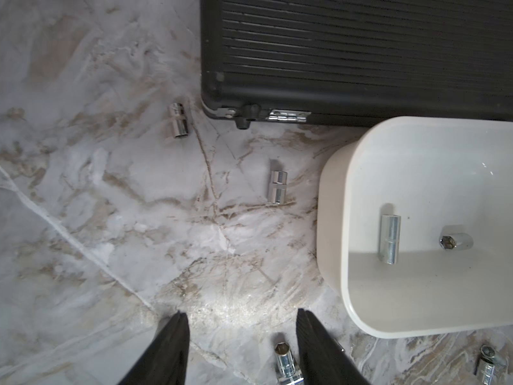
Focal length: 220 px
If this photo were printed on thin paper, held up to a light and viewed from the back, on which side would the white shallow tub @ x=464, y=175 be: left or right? left
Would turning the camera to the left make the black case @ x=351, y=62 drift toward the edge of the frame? yes
